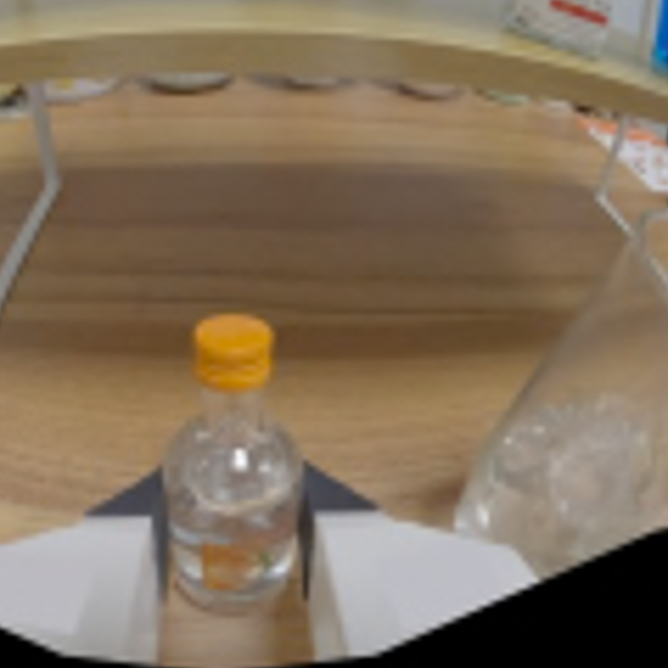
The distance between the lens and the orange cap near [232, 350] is 90 mm.
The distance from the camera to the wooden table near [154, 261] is 269 mm.
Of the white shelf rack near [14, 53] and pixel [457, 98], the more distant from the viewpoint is pixel [457, 98].
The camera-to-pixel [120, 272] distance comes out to 259 mm.
